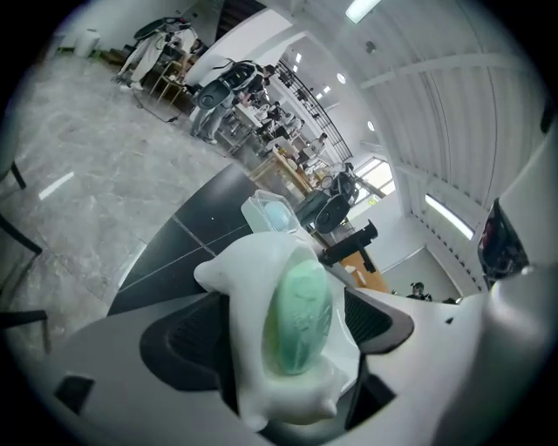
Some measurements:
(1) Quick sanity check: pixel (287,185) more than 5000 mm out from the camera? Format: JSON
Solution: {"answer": false}
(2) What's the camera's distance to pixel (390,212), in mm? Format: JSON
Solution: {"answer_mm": 3576}
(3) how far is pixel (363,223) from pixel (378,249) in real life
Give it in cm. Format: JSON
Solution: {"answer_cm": 114.5}
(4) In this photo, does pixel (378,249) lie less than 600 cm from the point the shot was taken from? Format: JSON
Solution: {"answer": true}
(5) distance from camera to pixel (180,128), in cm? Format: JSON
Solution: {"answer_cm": 138.0}
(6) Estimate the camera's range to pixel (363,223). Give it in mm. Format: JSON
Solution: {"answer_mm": 4158}
